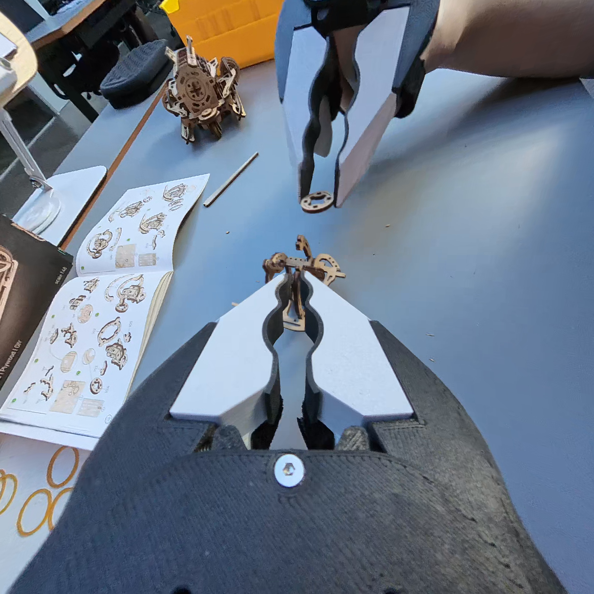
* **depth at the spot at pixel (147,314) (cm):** 23.1
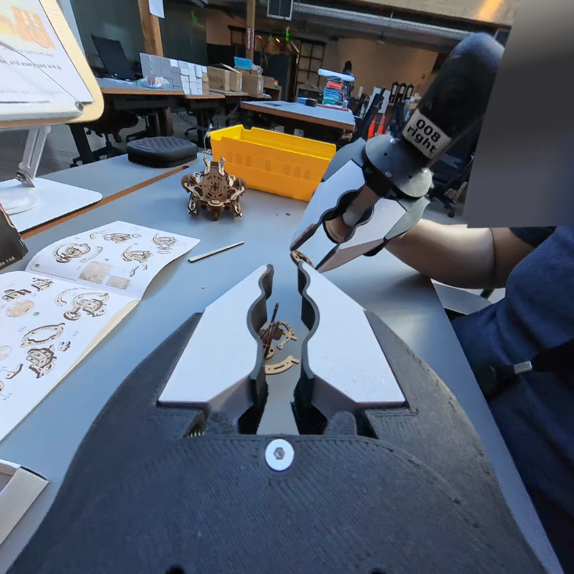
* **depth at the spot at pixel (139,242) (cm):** 34.3
